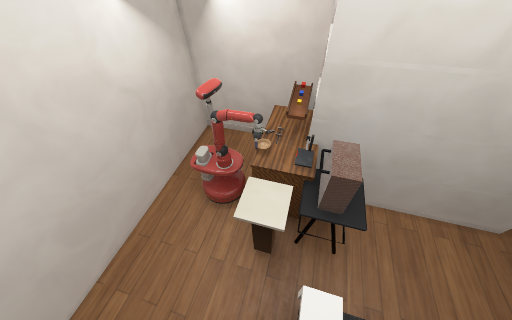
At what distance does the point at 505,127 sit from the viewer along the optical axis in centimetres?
120.3

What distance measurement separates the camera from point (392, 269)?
1.701m

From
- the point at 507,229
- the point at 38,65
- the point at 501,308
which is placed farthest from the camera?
the point at 507,229

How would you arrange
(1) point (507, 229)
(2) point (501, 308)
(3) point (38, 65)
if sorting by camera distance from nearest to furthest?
(3) point (38, 65) → (2) point (501, 308) → (1) point (507, 229)

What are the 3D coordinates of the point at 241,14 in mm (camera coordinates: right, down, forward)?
(-137, -1376, 1885)

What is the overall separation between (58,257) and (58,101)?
41.49 inches

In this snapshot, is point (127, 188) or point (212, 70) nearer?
point (127, 188)

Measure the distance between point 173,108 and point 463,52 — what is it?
2.327 metres

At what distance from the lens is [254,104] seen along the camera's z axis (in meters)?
2.582

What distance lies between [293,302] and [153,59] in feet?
7.896

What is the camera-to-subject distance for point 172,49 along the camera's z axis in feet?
6.712

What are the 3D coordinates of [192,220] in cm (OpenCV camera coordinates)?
(-65.3, 62.2, 205.0)

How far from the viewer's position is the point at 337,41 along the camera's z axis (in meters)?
1.128

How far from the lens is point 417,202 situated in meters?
1.877

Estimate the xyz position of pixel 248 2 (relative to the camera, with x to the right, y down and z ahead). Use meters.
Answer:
(-0.068, -1.422, 1.801)

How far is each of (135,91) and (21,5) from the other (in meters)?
0.760

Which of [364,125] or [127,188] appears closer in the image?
[364,125]

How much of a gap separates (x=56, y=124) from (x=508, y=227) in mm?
3614

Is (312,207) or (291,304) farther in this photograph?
(291,304)

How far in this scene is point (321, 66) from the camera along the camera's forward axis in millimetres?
2019

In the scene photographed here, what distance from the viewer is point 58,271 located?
4.572ft

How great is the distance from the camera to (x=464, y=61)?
3.392 feet

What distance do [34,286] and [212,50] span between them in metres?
2.420
